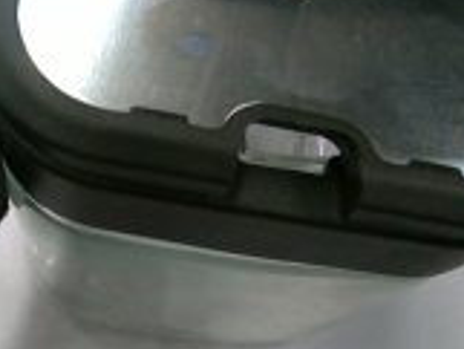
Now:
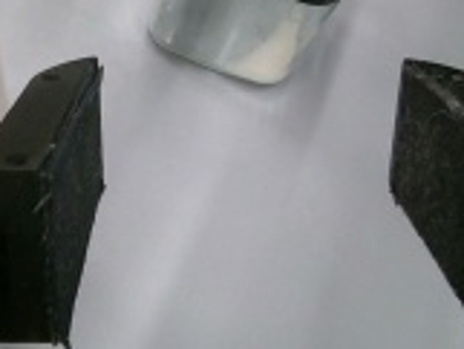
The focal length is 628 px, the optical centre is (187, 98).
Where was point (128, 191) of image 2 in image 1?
out of view
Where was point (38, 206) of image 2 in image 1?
on the gripper
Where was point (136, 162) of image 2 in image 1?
out of view
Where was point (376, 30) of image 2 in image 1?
out of view
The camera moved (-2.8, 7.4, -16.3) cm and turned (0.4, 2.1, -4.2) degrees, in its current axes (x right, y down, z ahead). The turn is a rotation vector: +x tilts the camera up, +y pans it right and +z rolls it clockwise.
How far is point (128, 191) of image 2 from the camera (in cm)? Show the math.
Same point in image 1: out of view, so can't triangulate
Depth by eye ≈ 25.7 cm
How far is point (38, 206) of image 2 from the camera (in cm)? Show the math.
Same point in image 1: it moves with the camera, so can't triangulate
Depth by eye ≈ 7.4 cm
